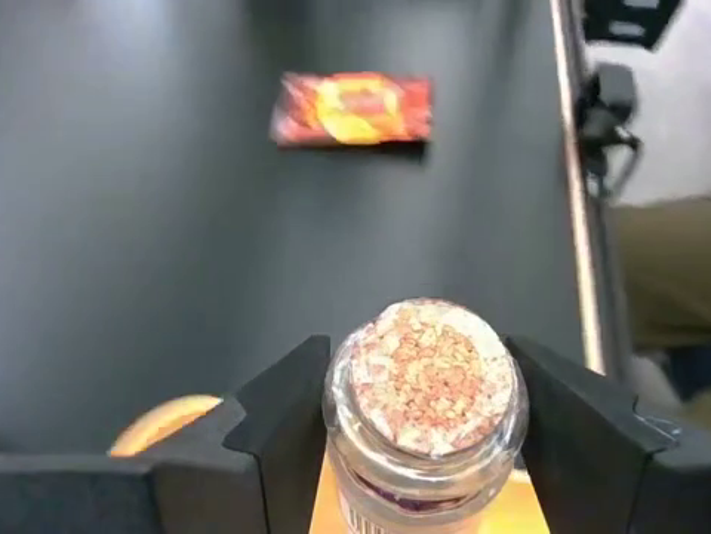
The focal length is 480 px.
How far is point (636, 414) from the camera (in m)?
0.068
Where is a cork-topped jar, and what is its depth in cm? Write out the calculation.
Position in the image: (425, 392)
Endpoints: (325, 416), (526, 416)
Size in the image = 526 - 325 = 201 px
True size: about 3.6 cm
Depth = focal length * true size / size in the image = 480 * 3.6 / 201 = 8.6 cm
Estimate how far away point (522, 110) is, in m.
0.409
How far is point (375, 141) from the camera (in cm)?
37.8
